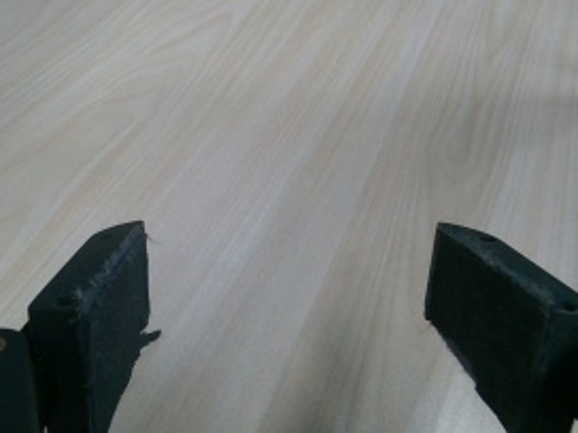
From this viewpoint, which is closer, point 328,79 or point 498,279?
point 498,279

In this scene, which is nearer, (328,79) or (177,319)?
(177,319)

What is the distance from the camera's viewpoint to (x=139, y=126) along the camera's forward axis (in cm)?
23.3

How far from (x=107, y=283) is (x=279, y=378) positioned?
9.1 cm

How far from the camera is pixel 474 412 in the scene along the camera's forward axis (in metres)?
0.15

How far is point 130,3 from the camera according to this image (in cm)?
32.3

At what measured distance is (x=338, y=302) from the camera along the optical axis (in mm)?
172

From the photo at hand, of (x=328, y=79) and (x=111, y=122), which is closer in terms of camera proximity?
(x=111, y=122)

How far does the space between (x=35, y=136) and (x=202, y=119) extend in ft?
0.28

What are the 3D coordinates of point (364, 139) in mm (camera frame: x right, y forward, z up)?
(37, 234, 38)

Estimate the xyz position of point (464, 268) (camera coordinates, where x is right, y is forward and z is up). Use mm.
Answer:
(33, 91, -10)

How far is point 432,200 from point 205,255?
102 mm

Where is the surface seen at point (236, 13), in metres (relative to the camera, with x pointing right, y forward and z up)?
(-0.036, 0.317, 0.139)

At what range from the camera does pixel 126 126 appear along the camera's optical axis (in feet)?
0.76

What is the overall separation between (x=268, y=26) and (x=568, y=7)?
21.0 cm

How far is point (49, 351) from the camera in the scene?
0.217 feet

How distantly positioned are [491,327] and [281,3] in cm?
30.2

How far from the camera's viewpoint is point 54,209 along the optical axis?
0.19 metres

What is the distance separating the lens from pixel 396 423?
0.14m

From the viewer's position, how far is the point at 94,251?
83 mm

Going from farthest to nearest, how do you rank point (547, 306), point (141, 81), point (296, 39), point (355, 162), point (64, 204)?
point (296, 39), point (141, 81), point (355, 162), point (64, 204), point (547, 306)

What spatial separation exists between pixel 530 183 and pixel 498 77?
0.286 ft

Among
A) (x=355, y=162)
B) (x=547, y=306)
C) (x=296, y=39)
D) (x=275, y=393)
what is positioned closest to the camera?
(x=547, y=306)
